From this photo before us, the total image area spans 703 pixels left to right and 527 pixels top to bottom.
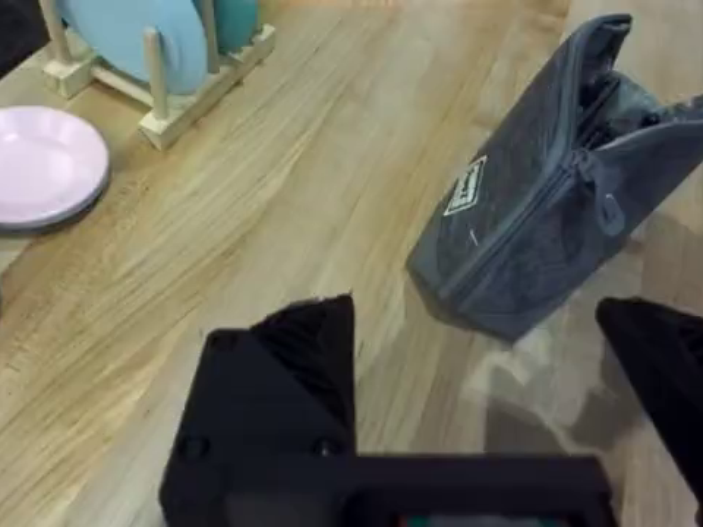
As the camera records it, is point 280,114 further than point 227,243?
Yes

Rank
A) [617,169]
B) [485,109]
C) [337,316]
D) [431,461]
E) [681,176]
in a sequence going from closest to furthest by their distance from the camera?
1. [431,461]
2. [337,316]
3. [617,169]
4. [681,176]
5. [485,109]

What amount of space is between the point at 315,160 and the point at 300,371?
22.6 cm

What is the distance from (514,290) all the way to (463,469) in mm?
187

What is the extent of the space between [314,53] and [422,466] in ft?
1.164

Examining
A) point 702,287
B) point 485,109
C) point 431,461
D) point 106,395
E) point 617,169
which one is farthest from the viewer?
point 485,109

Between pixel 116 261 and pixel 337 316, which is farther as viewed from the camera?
pixel 116 261

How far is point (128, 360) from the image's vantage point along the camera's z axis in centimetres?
24.7

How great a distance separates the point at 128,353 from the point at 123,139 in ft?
0.443

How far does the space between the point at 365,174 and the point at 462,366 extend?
0.133 m

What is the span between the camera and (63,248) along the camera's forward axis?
10.65 inches

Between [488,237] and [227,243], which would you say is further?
[227,243]

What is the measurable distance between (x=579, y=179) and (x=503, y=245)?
0.044m

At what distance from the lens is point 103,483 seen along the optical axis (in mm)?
218

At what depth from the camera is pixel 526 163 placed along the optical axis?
253mm

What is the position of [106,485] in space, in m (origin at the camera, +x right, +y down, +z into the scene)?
(-0.100, 0.091, 0.218)

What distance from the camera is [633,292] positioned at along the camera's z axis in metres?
0.328

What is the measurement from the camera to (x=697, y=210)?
38.0cm

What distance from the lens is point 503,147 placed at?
0.283 meters

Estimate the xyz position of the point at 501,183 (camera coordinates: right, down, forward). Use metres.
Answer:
(0.074, -0.039, 0.262)

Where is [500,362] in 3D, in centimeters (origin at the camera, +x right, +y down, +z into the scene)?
(7.9, 5.3, 28.4)

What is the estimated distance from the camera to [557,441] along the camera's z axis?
26.6cm

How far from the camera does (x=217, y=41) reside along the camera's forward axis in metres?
0.324
